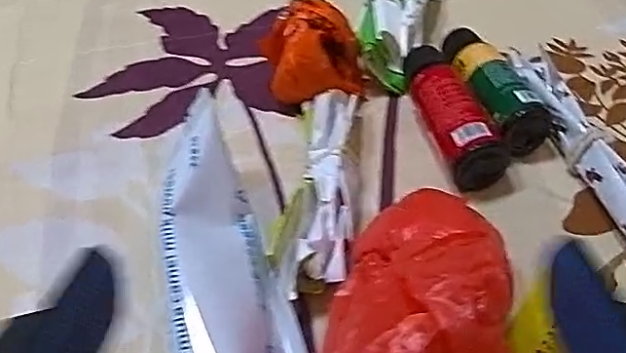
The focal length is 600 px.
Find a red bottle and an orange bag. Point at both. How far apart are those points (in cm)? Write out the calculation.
Red bottle: pixel (455, 113), depth ≈ 22.1 cm
Orange bag: pixel (313, 50), depth ≈ 23.9 cm
Gap in the image plane ≈ 5.9 cm
Depth gap = 23.9 - 22.1 = 1.8 cm
Straight-line distance = √(gap in the image plane² + depth gap²) = √(5.9² + 1.8²) = 6.2 cm
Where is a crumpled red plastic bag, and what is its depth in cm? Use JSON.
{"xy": [421, 337], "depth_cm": 10.3}
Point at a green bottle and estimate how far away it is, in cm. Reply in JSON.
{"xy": [503, 94], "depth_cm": 22.8}
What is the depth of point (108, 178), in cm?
22.8
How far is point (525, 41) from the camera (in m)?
0.296
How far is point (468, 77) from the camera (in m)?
0.246
